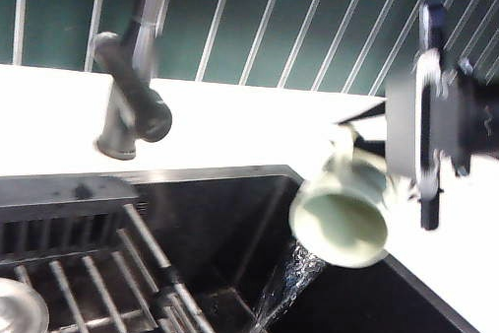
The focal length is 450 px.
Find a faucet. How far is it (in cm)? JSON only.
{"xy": [138, 113], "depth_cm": 40.0}
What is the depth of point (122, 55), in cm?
35.8
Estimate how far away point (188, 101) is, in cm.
60.5
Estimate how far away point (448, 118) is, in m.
0.284
